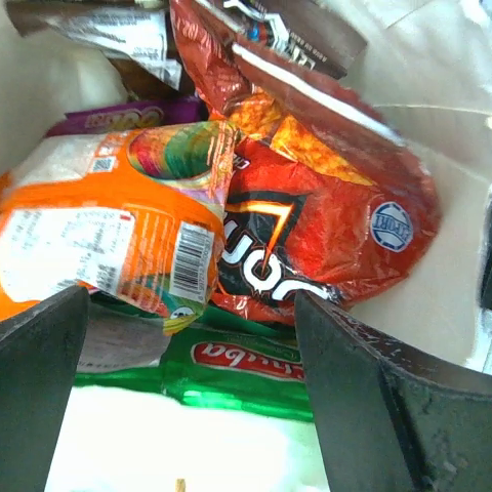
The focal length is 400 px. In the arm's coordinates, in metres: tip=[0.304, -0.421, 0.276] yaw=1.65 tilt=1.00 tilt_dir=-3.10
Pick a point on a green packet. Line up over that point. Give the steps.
Green packet: at (209, 368)
Where the gripper would land: (207, 300)
Error right in the picture ≈ 0.001 m
Error up in the picture ≈ -0.033 m
Picture right, in the arm's axes = (cos(yaw), sin(yaw)) = (cos(1.65), sin(1.65)) = (-0.079, 0.997)
Picture up, in the arm's axes = (-sin(yaw), cos(yaw)) = (-0.997, -0.079)
Move = error right × picture right + error up × picture up = 0.001 × (-0.079, 0.997) + (-0.033) × (-0.997, -0.079) = (0.033, 0.004) m
Target = tip + move = (0.304, -0.421) + (0.033, 0.004) = (0.337, -0.417) m
Length of the move = √(0.033² + 0.004²) = 0.033 m
Already lined up (within 0.02 m)? 0.033 ≥ 0.02, so no
